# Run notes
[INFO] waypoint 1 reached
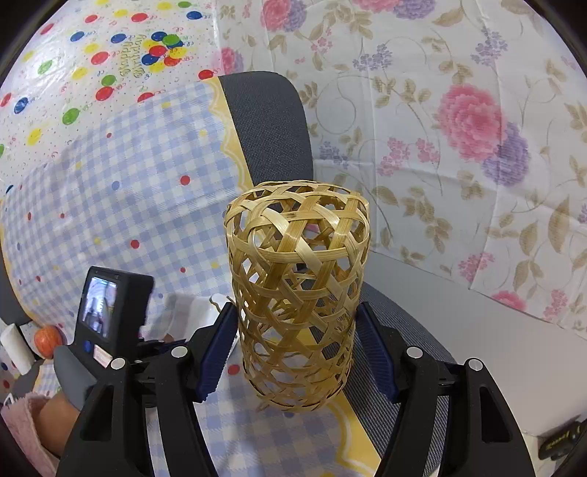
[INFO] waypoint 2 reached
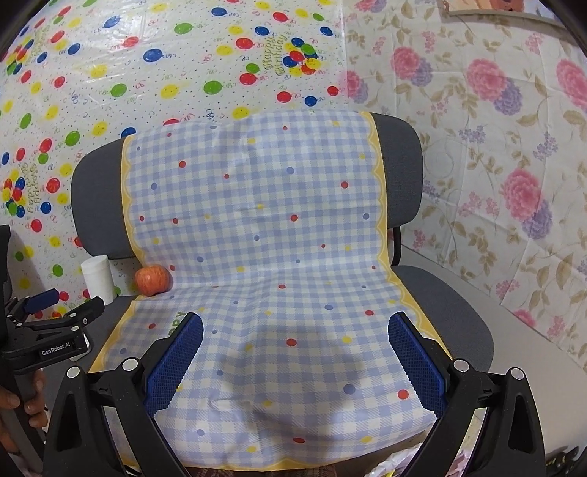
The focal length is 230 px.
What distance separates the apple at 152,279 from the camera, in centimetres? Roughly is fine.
43 centimeters.
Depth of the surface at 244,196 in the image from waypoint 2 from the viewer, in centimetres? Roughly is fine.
46 centimeters.
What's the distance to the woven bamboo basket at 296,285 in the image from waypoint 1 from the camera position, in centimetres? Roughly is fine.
9 centimeters.
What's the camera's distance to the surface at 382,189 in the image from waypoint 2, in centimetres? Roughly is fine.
48 centimeters.
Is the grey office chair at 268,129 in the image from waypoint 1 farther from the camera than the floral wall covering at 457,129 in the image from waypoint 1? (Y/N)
Y.
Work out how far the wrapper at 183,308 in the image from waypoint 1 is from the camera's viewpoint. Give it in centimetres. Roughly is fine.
30 centimeters.
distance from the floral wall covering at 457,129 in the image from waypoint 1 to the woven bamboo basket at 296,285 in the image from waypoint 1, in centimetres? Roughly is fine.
32 centimeters.
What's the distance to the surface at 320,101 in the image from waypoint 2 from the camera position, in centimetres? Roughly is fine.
69 centimeters.
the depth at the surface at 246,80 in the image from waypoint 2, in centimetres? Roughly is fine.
56 centimeters.
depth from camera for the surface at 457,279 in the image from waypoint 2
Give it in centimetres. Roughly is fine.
53 centimeters.
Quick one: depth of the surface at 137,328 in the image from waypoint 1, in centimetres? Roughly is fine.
13 centimeters.
